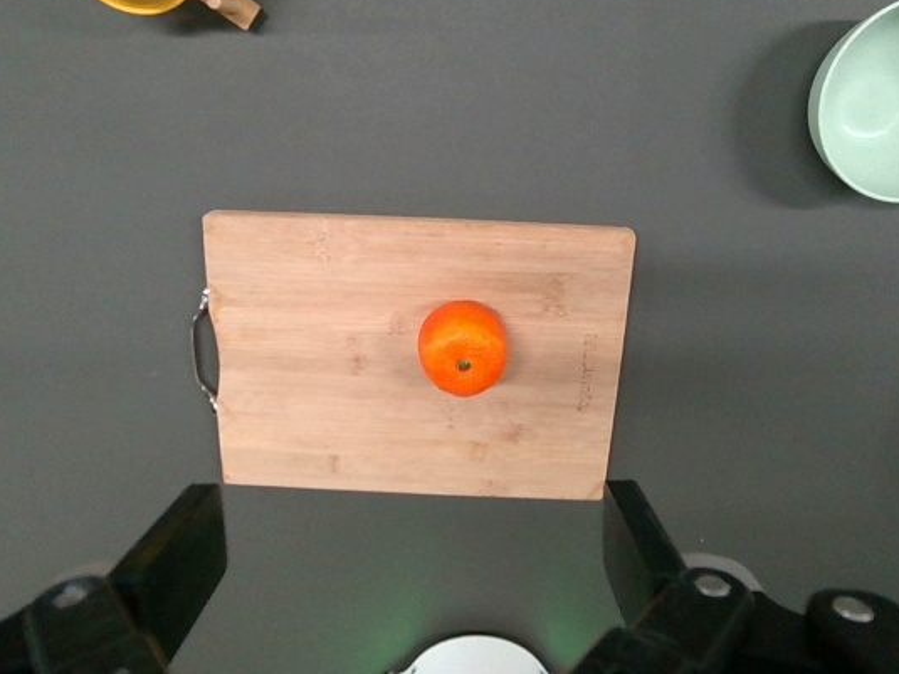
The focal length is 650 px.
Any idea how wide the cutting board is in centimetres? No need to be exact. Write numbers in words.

Thirty-two centimetres.

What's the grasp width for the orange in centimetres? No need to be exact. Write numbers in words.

Six centimetres.

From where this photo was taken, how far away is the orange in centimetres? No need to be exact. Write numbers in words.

Forty-six centimetres.

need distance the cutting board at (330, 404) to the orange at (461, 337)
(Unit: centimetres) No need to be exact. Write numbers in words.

Fifteen centimetres.

